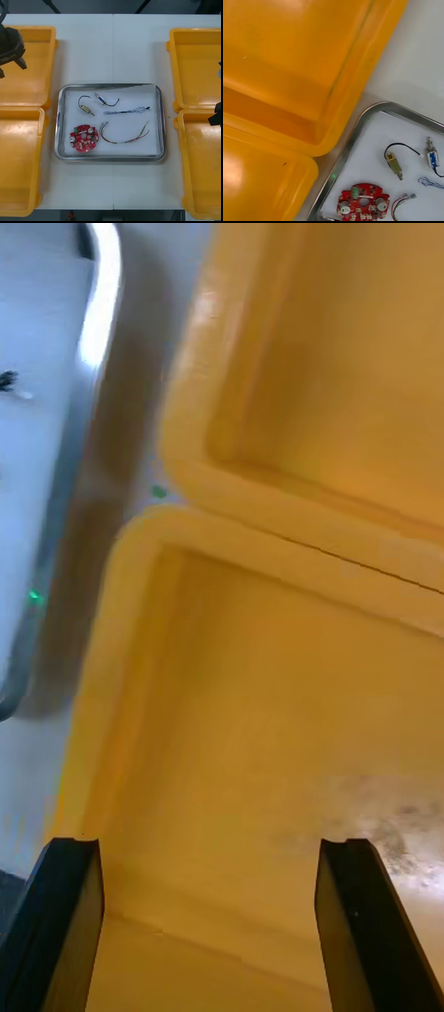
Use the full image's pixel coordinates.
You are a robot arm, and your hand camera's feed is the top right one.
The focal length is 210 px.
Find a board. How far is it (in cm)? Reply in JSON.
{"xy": [362, 212], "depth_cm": 37.2}
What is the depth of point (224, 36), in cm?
25.3
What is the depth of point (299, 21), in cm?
25.1
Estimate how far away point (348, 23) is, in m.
0.254
